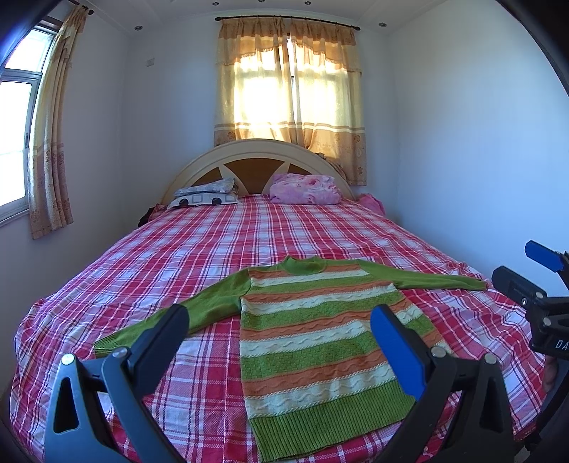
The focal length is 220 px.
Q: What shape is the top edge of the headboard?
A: A rounded arch
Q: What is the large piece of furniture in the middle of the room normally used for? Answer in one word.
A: Sleeping
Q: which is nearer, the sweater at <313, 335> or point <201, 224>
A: The sweater at <313, 335>
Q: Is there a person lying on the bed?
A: No, nobody is lying on the bed.
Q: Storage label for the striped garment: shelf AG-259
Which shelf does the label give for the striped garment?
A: Shelf AG-259
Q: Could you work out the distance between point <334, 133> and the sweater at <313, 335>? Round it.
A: 2.0 meters
